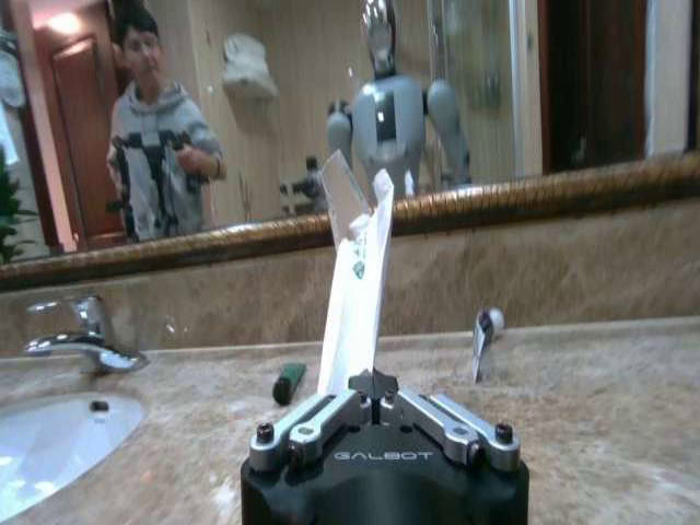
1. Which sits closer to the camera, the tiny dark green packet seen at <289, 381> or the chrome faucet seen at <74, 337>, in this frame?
the tiny dark green packet
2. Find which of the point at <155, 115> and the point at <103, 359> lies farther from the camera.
the point at <155, 115>
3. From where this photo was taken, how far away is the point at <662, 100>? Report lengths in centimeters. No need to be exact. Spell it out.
seventy-nine centimetres
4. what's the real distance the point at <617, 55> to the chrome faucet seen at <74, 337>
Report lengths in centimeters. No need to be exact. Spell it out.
one hundred fifty-three centimetres
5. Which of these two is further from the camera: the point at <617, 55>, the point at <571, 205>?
the point at <617, 55>
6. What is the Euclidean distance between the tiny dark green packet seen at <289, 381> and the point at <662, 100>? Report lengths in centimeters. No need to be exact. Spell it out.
ninety-two centimetres
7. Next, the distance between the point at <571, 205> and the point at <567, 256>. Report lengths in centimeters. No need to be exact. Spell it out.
six centimetres
